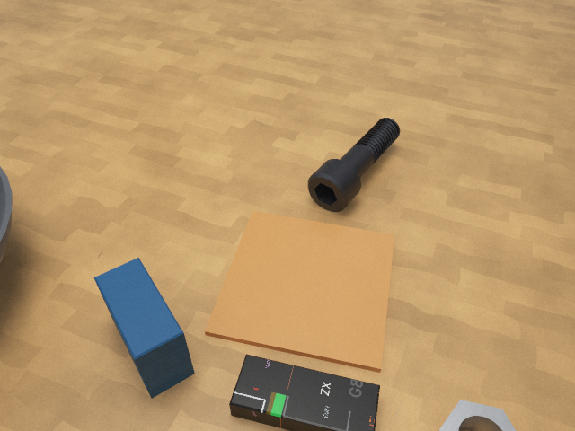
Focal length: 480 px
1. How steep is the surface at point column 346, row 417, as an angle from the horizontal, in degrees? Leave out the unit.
0
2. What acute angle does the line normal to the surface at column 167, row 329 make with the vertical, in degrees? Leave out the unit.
0
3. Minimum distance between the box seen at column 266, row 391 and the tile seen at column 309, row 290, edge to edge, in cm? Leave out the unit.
1.2
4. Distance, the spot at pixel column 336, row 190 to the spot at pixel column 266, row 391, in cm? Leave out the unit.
13.6
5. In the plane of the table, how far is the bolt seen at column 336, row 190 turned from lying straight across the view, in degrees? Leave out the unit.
55
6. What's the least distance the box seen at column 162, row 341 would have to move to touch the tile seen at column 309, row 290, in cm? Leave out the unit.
1.5
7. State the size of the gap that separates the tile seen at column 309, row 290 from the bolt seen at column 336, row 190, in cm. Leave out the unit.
1.1
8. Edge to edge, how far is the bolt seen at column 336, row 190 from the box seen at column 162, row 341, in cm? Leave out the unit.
12.2
